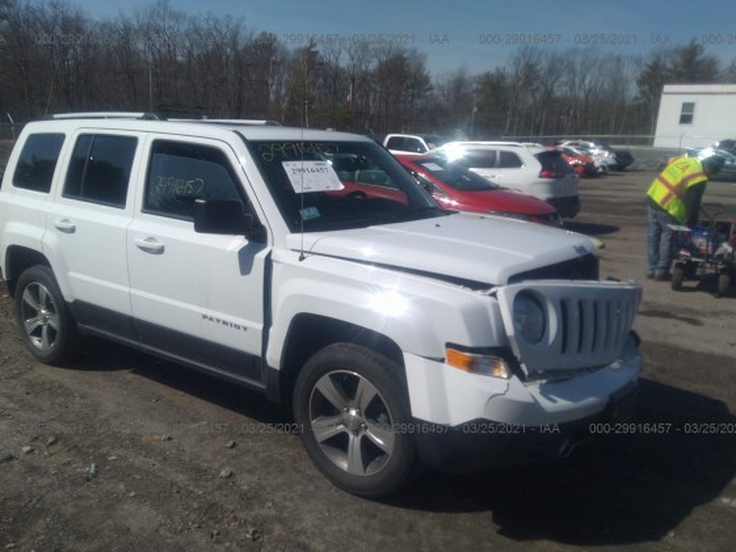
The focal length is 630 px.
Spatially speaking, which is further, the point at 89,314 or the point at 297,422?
the point at 89,314

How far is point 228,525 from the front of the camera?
3.26 m

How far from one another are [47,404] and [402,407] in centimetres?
297

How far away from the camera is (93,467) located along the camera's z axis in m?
3.78

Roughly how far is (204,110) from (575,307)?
4.65m

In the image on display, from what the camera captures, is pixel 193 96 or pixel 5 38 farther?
pixel 5 38

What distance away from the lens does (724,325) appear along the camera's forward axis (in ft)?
23.5

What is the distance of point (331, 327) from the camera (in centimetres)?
358

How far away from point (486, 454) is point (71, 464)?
2.53 meters

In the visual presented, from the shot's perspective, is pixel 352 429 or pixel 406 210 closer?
pixel 352 429

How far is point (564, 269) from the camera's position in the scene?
3.61 meters

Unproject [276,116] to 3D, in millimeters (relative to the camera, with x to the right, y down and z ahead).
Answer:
(-1096, -1910, 7460)

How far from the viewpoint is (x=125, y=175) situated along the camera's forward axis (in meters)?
4.55

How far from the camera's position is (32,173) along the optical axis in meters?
5.34

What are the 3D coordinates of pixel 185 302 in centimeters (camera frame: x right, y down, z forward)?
(-121, 17, 414)

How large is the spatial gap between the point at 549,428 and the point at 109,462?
263 centimetres

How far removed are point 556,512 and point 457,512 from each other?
1.79 feet

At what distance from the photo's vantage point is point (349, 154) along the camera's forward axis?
4707 millimetres

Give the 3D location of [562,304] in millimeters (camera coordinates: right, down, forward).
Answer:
(977, 145, 3178)

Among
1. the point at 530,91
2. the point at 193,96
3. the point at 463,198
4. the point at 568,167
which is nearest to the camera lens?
the point at 463,198

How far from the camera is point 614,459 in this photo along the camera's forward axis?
406 centimetres

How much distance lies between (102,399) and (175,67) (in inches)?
779

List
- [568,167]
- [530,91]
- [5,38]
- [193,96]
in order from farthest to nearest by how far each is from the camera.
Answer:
[530,91]
[5,38]
[193,96]
[568,167]
